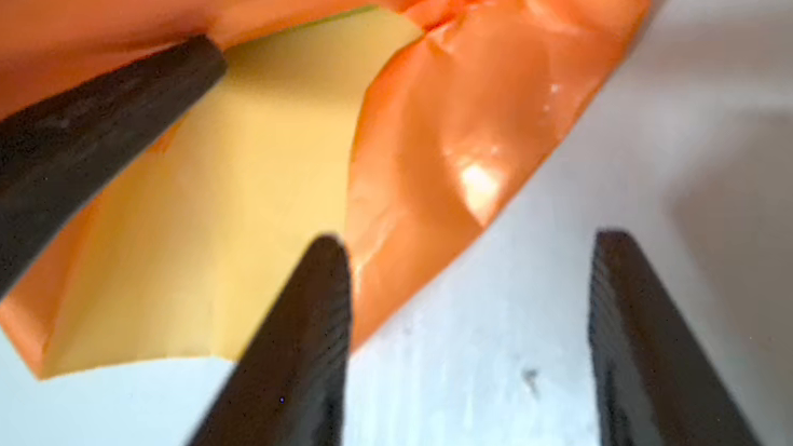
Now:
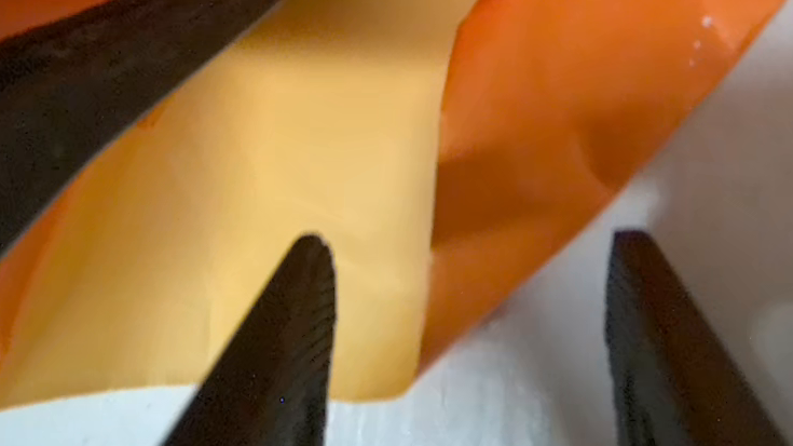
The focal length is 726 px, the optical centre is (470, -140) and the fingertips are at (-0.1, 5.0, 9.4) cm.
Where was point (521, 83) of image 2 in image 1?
[419, 132]
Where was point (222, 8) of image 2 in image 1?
[169, 93]
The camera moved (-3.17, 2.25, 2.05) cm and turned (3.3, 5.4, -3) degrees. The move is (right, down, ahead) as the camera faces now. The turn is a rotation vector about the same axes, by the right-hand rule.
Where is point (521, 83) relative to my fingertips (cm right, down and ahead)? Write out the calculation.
Match in image 1: (419, 132)
Lens distortion: small
Without the rotation = (419, 132) rotated by (-3.3, -5.4, 3) degrees = (332, 179)
Disparity in x = 332 - 521 = -189 px
Pixels from centre = 332 - 470 = -138 px
Depth = (focal length * move right - pixels from centre * move ahead) / disparity = (726 * (-3.17) - (-138) * 2.05) / (-189) = (-2301.42 - (-282.9)) / (-189) = -2018.52 / (-189) = 10.7 cm
Right of the camera ≈ 0.8 cm
Down from the camera ≈ 3.1 cm
Offset = (right, down, depth) - fingertips = (0.8, 3.1, 10.7) - (-0.1, 5.0, 9.4) = (0.9, -1.9, 1.3) cm
Would the fingertips close on that exact spot? no
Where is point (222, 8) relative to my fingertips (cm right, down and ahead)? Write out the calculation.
Match in image 1: (169, 93)
Lens distortion: small
Without the rotation = (169, 93) rotated by (-3.3, -5.4, 3) degrees = (64, 133)
Disparity in x = 64 - 222 = -158 px
Pixels from centre = 64 - 470 = -406 px
Depth = (focal length * move right - pixels from centre * move ahead) / disparity = (726 * (-3.17) - (-406) * 2.05) / (-158) = (-2301.42 - (-832.3)) / (-158) = -1469.12 / (-158) = 9.3 cm
Right of the camera = (x - centre x) * depth / focal length = (222 - 470) * 9.3 / 726 = -3.2 cm
Down from the camera = (y - centre y) * depth / focal length = (8 - (-140)) * 9.3 / 726 = 1.9 cm
Offset = (right, down, depth) - fingertips = (-3.2, 1.9, 9.3) - (-0.1, 5.0, 9.4) = (-3.1, -3.1, -0.1) cm
Would the fingertips close on that exact spot? no
